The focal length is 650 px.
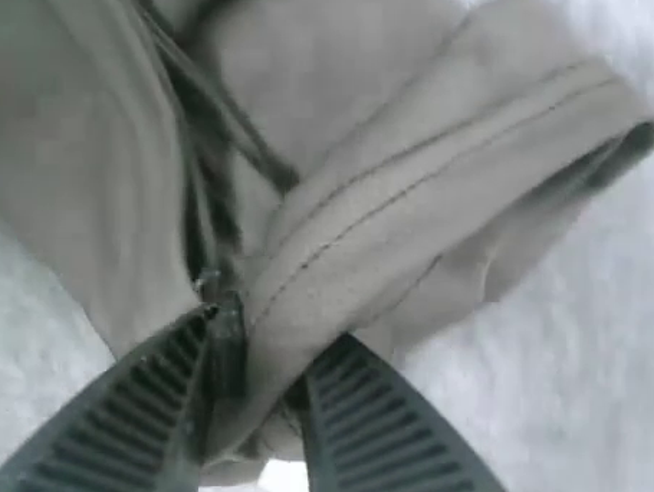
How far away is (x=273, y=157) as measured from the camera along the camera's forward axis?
0.581 ft

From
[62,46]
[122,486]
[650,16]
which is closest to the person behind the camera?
[122,486]

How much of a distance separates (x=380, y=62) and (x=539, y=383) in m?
0.119

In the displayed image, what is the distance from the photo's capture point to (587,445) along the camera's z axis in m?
0.227

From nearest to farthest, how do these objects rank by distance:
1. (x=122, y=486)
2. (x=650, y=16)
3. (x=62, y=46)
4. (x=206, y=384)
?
(x=122, y=486), (x=206, y=384), (x=62, y=46), (x=650, y=16)

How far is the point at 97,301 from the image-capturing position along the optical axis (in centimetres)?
17.4

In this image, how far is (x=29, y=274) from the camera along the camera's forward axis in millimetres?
192

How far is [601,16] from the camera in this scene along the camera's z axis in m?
0.193

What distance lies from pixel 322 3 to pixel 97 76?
61 mm

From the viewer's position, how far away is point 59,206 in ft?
0.548

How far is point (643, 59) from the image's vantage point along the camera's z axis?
198 millimetres

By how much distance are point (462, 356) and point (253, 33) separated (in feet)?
0.395

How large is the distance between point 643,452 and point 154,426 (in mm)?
196

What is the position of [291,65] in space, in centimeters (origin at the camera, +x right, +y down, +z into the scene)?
(-1.0, -4.8, 17.0)

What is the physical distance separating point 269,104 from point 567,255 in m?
0.107

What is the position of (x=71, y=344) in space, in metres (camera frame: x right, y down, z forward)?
(-0.078, 0.030, 0.198)

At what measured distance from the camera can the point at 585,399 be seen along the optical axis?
223 mm

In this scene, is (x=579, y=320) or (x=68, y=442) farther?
(x=579, y=320)

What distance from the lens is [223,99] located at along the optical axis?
170 mm

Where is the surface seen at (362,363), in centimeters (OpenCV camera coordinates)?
(0.6, 2.0, 11.3)

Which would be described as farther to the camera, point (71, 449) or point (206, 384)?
point (206, 384)
